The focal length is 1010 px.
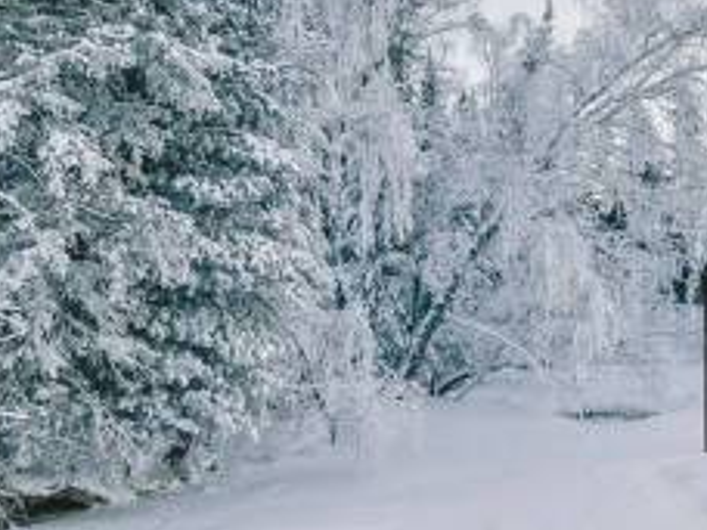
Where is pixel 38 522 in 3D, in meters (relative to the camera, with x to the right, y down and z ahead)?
(-3.34, 2.75, 12.22)

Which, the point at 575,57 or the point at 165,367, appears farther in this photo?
the point at 575,57

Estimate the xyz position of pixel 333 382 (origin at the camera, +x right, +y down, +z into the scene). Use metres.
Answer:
(-0.19, 1.38, 12.55)

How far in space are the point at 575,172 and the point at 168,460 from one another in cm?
639

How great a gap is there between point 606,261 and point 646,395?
3932 millimetres

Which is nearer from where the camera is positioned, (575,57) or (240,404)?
(240,404)

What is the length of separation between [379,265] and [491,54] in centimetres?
354

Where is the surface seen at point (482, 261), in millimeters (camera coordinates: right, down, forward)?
(1872, -49, 14506)

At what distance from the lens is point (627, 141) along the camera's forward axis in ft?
46.3

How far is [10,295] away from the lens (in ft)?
35.0

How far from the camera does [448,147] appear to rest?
14.8 m

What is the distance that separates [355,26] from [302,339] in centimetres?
395

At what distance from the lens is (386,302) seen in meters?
15.6

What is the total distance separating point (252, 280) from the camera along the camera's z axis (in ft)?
38.0

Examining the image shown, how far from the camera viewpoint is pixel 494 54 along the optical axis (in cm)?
1450

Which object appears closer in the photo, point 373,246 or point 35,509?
point 35,509

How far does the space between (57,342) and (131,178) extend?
1.88 m

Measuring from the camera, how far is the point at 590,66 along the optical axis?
14001mm

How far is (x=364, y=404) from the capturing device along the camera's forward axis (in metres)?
12.3

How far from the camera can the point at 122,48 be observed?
427 inches

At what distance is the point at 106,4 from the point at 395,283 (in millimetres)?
6035
